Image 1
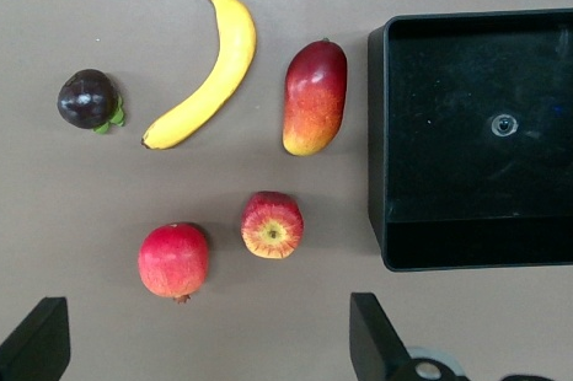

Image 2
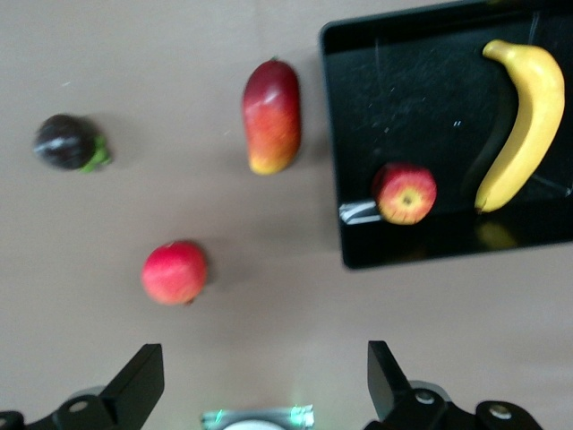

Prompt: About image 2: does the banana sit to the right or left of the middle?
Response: Right.

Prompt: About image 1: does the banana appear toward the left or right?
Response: Left.

